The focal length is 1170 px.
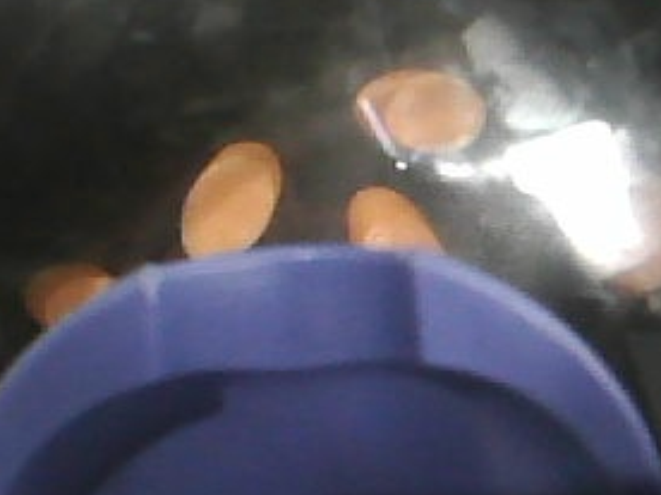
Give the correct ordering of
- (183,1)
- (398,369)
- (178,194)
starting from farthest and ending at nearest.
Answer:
(183,1)
(178,194)
(398,369)

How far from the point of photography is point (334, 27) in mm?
282

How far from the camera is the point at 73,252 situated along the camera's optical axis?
0.879 ft

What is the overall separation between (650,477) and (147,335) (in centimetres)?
4.3

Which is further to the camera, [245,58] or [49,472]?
[245,58]

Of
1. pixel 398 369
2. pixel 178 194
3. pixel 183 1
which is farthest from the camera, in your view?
pixel 183 1

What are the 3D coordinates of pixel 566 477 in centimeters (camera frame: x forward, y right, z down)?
(9.2, 1.8, 1.7)

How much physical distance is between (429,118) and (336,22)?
4.0 cm

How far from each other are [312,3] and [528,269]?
0.084 metres

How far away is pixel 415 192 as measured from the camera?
260 millimetres

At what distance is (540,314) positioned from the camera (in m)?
0.090

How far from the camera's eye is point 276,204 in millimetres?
248

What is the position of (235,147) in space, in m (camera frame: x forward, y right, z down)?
(0.255, -0.021, -0.022)

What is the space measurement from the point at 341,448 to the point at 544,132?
0.663 ft

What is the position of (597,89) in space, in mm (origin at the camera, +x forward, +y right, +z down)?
(269, 61, -36)

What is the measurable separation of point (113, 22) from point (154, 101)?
0.090 feet

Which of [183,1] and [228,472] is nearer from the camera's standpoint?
[228,472]

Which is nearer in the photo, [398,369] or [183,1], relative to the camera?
[398,369]

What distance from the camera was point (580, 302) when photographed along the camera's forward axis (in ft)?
0.837

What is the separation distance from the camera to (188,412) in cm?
7.8

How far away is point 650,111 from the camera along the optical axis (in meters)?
0.263

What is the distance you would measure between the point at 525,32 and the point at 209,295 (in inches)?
8.71

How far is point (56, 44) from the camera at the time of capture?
0.290 m
